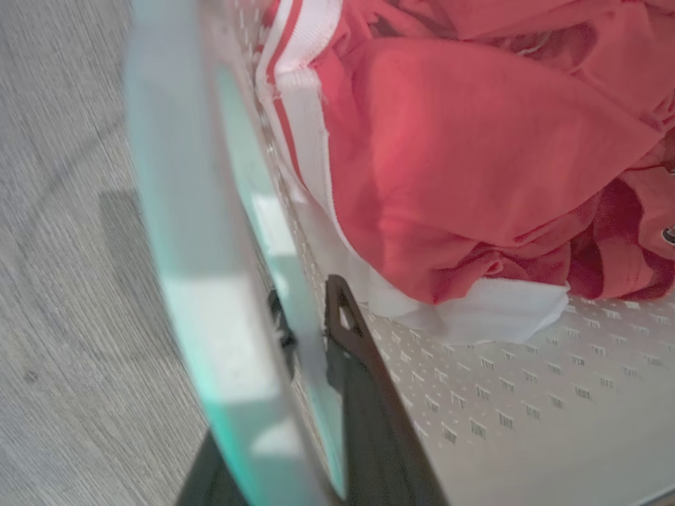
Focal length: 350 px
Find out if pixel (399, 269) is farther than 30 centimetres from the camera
No
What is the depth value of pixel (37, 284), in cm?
Approximately 22.2 centimetres
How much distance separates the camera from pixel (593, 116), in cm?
Approximately 12.5 centimetres
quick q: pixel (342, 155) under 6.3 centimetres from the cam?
No
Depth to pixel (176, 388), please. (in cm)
Approximately 26.0 centimetres
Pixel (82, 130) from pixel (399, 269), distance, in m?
Approximately 0.208 metres
